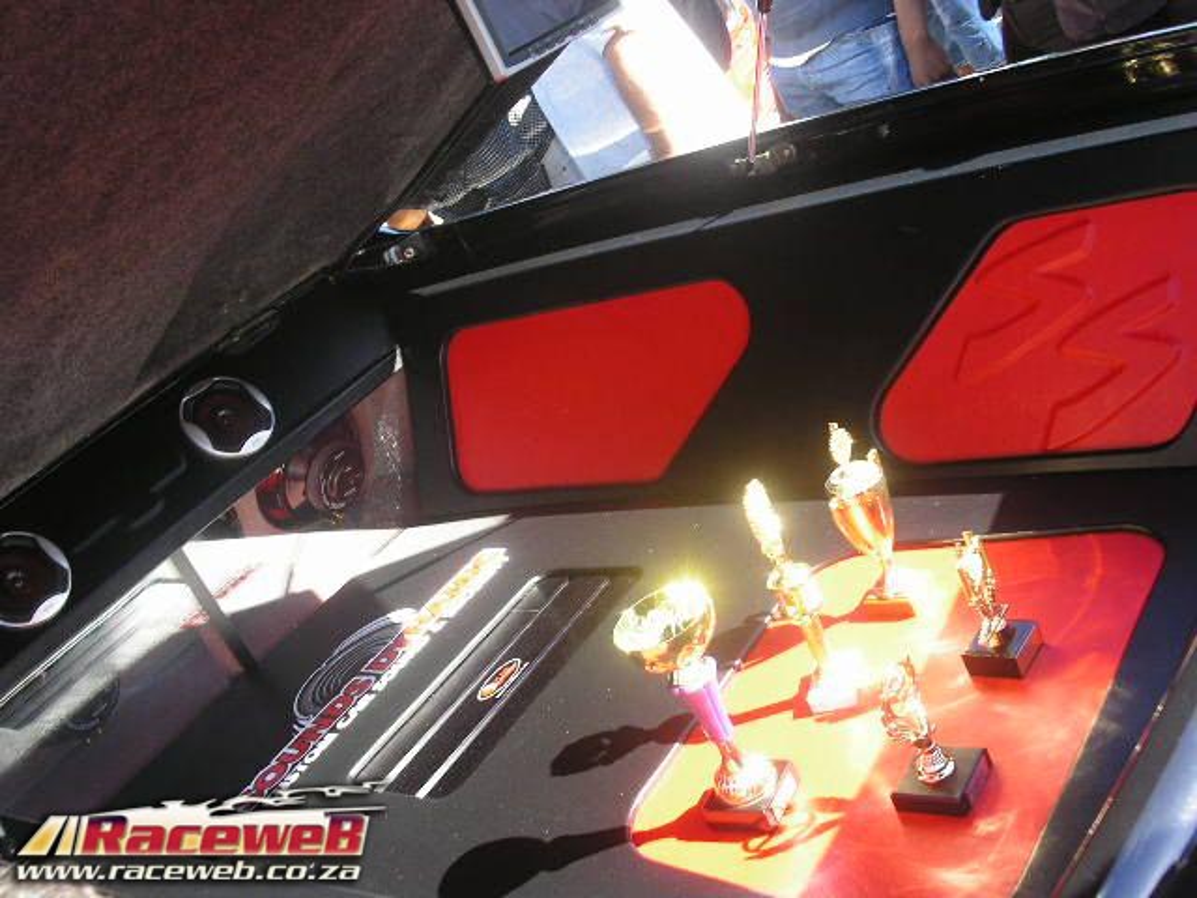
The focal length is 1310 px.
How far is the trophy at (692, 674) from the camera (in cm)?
141.9
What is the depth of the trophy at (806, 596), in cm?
150.9
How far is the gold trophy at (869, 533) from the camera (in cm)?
164.0
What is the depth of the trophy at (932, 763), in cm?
132.9
